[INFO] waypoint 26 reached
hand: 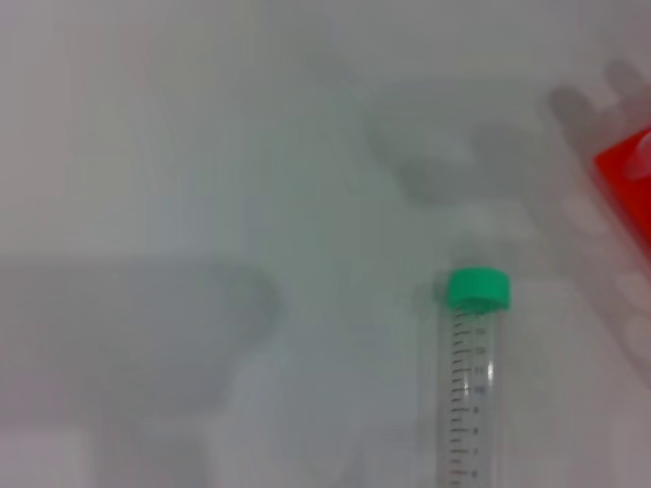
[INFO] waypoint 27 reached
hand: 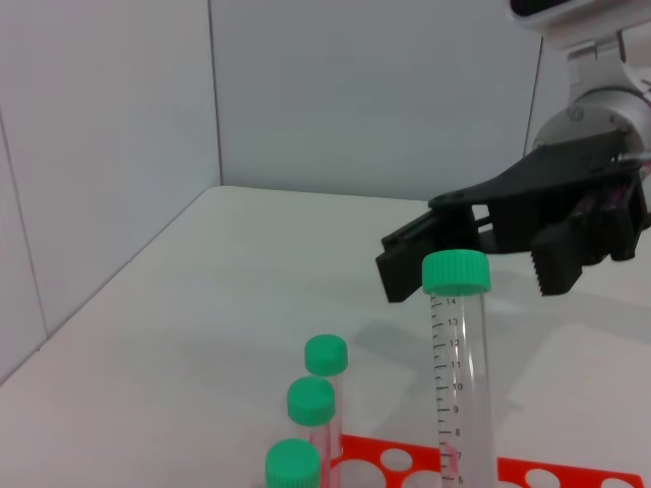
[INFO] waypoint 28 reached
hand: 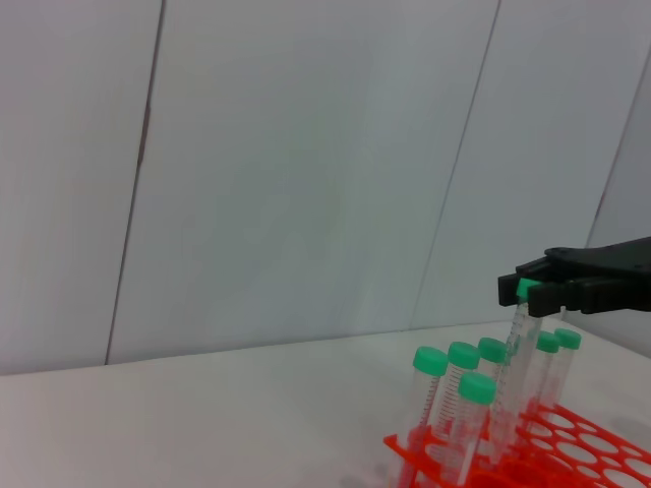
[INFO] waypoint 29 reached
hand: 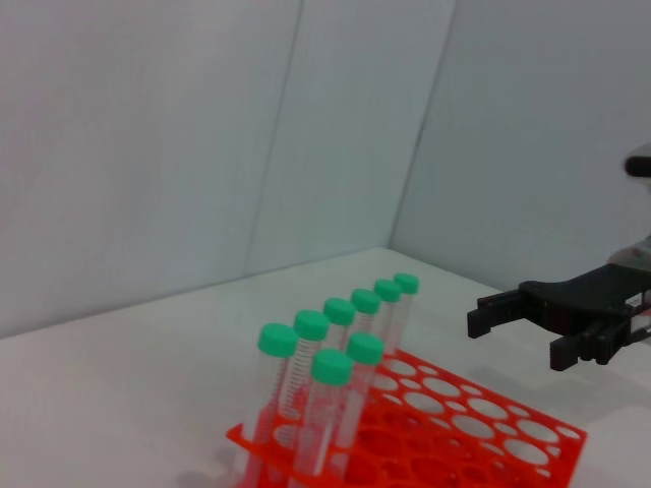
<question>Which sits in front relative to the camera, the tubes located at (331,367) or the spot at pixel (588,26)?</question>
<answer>The tubes located at (331,367)</answer>
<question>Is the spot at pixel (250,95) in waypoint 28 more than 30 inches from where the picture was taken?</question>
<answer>Nope</answer>
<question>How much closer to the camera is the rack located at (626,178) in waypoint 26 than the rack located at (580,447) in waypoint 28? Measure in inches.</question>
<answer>8.8 inches</answer>
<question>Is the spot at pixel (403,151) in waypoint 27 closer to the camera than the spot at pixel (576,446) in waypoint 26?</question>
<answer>Nope</answer>
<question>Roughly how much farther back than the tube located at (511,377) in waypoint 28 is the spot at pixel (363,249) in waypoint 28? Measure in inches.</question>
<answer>Approximately 11.6 inches</answer>
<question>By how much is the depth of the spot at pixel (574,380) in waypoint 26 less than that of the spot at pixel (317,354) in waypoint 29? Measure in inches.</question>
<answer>3.8 inches</answer>
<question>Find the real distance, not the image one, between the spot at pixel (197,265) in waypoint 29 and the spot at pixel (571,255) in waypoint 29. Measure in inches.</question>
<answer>Approximately 21.6 inches</answer>
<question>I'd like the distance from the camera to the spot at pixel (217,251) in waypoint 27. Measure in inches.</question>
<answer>Approximately 25.0 inches</answer>
